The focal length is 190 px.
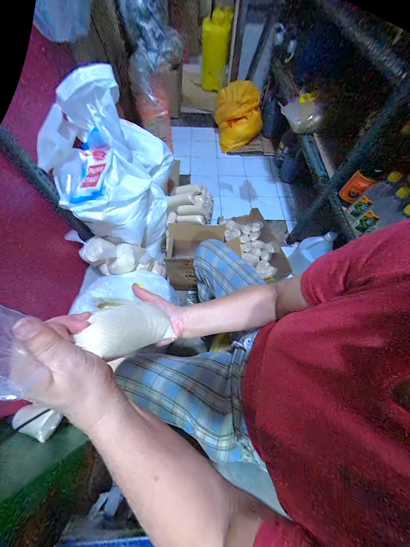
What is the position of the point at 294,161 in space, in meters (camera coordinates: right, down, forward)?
(0.604, -0.758, 1.257)

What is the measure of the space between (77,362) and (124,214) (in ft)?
2.092

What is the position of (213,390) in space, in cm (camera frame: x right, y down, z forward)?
(1.9, 26.0, 41.3)

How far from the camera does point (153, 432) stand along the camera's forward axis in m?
0.206

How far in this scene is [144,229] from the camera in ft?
2.593

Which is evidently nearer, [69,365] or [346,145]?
[69,365]

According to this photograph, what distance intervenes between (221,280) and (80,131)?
0.739 metres

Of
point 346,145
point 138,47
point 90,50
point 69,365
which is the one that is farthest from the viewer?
point 138,47

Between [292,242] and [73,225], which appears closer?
[73,225]

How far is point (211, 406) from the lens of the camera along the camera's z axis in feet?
1.288

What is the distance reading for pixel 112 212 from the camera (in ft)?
2.206

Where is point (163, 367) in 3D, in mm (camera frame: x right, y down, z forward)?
(-101, 229, 453)

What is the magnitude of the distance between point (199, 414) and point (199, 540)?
20.7 centimetres

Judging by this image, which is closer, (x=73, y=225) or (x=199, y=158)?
(x=73, y=225)

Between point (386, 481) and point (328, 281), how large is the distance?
0.705 feet

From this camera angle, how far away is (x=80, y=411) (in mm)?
170

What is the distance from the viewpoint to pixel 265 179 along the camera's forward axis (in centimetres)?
138.2

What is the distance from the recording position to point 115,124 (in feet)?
2.078

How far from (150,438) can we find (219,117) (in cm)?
209.9

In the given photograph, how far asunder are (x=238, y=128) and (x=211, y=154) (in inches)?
12.01

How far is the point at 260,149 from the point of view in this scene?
1.427 meters

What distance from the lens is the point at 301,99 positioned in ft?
3.233

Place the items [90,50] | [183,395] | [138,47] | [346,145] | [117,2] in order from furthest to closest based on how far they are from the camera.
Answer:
[138,47] → [117,2] → [90,50] → [346,145] → [183,395]
